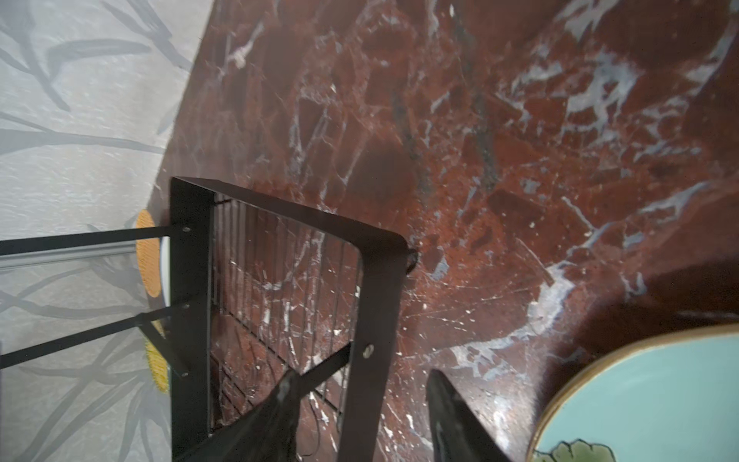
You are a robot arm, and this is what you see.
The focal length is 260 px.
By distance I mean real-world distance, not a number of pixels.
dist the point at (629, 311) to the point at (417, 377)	13.1 centimetres.
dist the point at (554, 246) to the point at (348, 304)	16.0 centimetres.
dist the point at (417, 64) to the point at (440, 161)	6.4 centimetres.
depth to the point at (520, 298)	15.0 centimetres.
